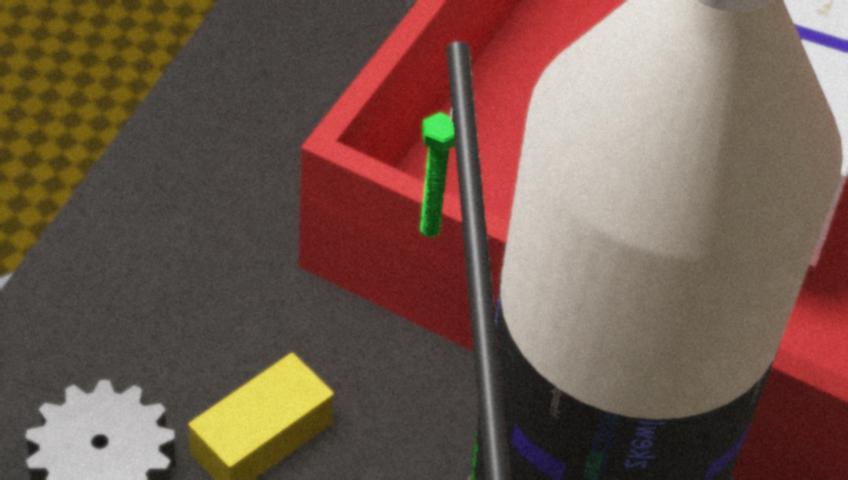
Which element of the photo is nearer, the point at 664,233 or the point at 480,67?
the point at 664,233

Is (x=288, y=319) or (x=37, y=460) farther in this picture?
(x=288, y=319)

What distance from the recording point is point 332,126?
2.419 feet

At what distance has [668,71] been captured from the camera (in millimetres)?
490

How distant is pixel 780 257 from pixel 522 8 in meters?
0.386

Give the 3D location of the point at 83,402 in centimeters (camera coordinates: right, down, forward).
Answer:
(-12.7, 6.0, 71.8)

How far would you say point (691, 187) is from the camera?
1.639 ft

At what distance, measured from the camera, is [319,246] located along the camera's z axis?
0.771 m

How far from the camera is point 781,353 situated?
685 millimetres

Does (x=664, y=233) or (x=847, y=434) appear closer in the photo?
(x=664, y=233)

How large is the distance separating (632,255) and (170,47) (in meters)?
1.623

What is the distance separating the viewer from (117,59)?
2071 mm

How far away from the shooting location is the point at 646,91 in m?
0.495

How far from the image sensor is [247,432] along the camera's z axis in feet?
2.340

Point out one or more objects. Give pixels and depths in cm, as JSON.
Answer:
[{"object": "bolt", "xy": [436, 170], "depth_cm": 44.8}, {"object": "block", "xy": [261, 422], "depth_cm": 71.6}]

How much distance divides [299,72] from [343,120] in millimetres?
122

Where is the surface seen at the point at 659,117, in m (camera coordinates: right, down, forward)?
(0.060, -0.031, 0.495)

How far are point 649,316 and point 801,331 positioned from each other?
0.268 meters
